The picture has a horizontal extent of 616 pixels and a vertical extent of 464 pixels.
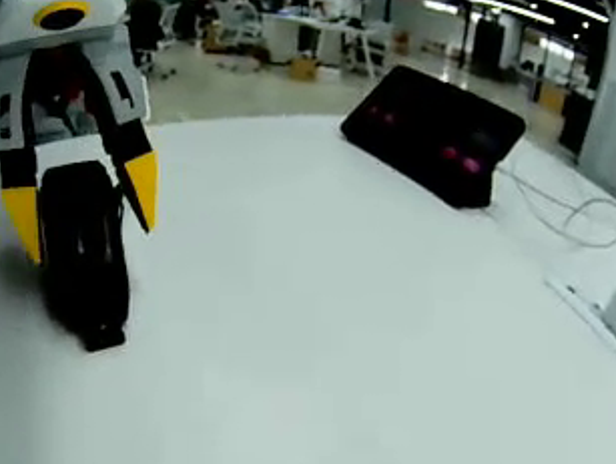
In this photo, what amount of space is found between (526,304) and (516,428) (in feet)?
0.43

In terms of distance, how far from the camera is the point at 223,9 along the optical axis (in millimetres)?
4474

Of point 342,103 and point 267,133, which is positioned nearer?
point 267,133

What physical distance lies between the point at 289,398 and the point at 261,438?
0.03 metres

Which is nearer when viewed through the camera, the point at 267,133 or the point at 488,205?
the point at 488,205

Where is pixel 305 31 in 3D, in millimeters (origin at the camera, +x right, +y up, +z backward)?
(95, 2196, -4336)

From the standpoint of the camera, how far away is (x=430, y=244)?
369 millimetres

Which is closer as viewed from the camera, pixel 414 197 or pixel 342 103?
pixel 414 197

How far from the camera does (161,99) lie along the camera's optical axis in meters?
3.11

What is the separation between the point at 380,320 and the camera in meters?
0.27

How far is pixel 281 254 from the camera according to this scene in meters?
0.32

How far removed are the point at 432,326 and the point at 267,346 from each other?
0.12 m

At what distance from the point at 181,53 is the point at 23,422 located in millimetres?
5011

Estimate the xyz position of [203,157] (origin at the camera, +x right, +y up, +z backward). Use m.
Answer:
(-0.111, 0.082, -0.451)

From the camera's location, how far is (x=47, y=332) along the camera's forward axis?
21.8cm

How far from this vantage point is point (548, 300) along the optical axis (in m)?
0.34

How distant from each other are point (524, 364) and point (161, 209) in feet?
1.02

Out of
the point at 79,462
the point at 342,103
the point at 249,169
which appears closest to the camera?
the point at 79,462

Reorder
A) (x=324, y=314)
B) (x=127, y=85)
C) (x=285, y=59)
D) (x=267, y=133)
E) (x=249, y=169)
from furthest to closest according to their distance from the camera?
(x=285, y=59), (x=267, y=133), (x=249, y=169), (x=324, y=314), (x=127, y=85)

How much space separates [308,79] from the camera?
4.06 meters

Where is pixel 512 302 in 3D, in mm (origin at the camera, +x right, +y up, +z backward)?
(172, -50, -321)

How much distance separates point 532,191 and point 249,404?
1.723 ft

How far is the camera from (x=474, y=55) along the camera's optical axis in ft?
16.68
